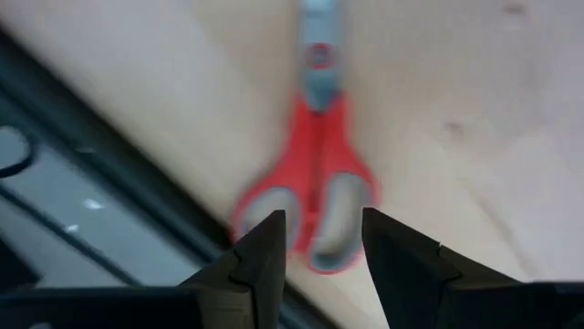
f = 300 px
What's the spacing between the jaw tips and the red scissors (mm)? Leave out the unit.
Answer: 40
